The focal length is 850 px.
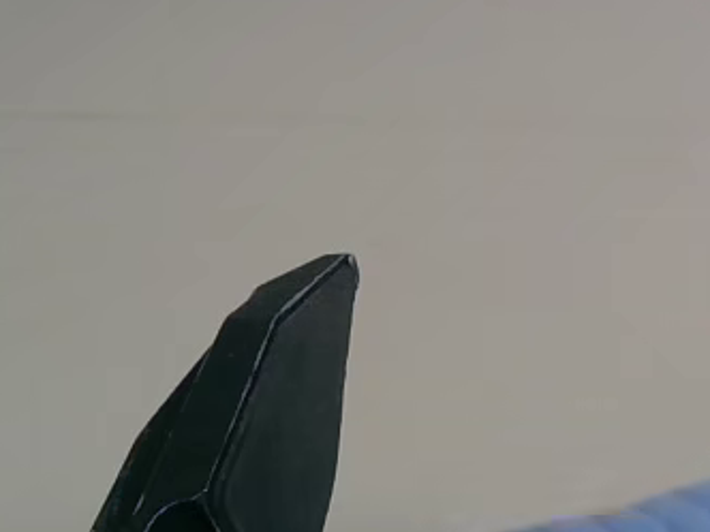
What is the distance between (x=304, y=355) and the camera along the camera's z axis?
10.8 cm

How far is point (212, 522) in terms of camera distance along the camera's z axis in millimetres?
82

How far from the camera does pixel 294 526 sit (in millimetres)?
99

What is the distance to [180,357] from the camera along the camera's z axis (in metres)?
0.282

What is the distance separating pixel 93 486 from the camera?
9.56 inches

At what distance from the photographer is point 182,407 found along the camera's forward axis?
93 millimetres

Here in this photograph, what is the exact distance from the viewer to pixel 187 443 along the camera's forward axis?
0.288 feet
